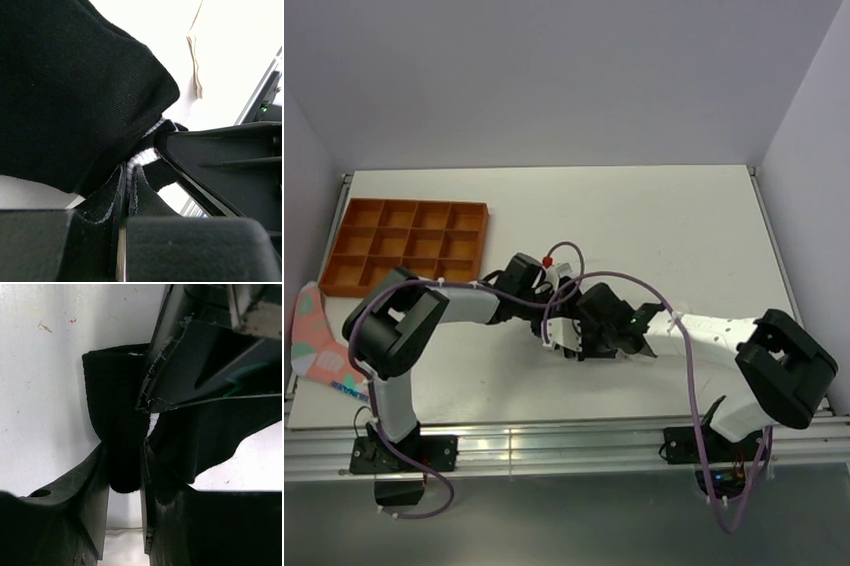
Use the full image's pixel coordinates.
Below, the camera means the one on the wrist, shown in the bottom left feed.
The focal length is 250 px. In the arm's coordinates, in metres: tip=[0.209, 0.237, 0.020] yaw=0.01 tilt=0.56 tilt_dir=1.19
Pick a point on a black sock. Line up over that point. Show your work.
Black sock: at (116, 423)
Spot straight below the gripper: (124, 445)
Error right in the picture: about -0.006 m
Error up in the picture: about 0.019 m
Picture right, in the arm's axes = (cos(yaw), sin(yaw)) = (cos(0.01), sin(0.01)) = (1.000, 0.010)
Picture up, in the arm's axes = (-sin(yaw), cos(yaw)) = (-0.010, 1.000)
Move = error right * picture right + error up * picture up = -0.006 * (1.000, 0.010) + 0.019 * (-0.010, 1.000) = (-0.006, 0.019) m
New position = tip + move = (0.209, 0.237) + (-0.006, 0.019) = (0.203, 0.256) m
Distance to move = sqrt((-0.006)^2 + 0.019^2) = 0.01992 m
Lined up before the move (within 0.02 m)? 0.01992 < 0.02, so yes
